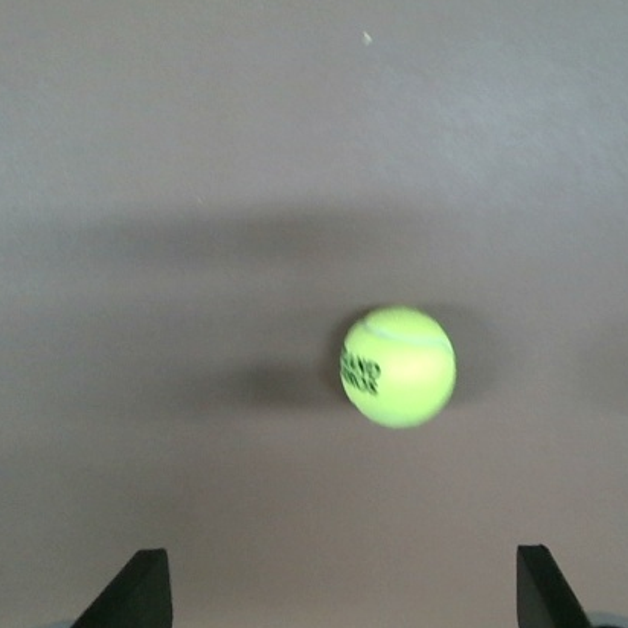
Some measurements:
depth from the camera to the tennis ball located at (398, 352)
31.9 centimeters.
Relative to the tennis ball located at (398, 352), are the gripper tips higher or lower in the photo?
Lower.
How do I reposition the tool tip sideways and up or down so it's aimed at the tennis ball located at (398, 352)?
Right: 2.1 centimeters and up: 3.7 centimeters.
